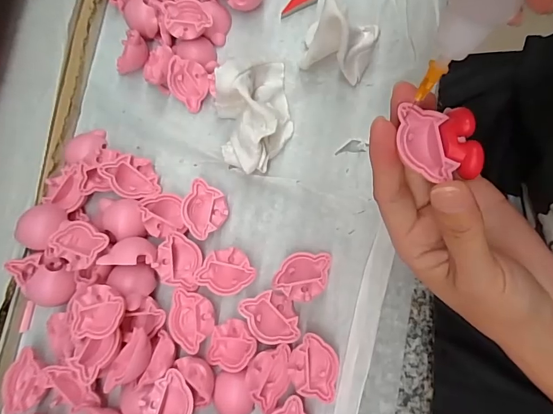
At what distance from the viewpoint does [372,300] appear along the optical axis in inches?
9.39

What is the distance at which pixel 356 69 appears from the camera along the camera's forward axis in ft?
0.816

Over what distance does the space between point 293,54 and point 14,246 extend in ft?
0.726

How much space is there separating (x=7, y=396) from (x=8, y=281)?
0.068 m

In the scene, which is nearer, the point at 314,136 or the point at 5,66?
the point at 314,136

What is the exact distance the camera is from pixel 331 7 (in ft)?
0.715

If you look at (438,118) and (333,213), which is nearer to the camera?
(438,118)

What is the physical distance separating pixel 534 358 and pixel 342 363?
10.0cm

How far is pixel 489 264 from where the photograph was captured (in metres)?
0.164

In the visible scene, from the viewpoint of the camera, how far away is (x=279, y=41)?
27.5cm

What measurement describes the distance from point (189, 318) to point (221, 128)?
0.125 meters

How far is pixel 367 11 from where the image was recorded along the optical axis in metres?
0.265

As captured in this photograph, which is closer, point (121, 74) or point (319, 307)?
point (319, 307)

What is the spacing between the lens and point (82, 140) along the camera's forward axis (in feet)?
0.922

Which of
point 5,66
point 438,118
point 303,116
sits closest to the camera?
point 438,118

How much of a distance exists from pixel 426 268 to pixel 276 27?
197 mm

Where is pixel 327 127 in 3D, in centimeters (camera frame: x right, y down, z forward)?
(3.5, -5.4, 26.1)

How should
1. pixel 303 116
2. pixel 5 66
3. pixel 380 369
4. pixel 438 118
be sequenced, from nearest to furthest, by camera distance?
pixel 438 118, pixel 380 369, pixel 303 116, pixel 5 66

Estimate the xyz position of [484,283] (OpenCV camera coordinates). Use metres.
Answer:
(0.090, 0.033, 0.167)

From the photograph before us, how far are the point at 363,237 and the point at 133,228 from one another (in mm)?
143

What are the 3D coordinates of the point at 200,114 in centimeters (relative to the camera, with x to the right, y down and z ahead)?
(-5.3, -6.6, 27.8)

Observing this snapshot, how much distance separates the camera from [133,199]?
0.267 m

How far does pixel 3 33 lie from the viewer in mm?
300
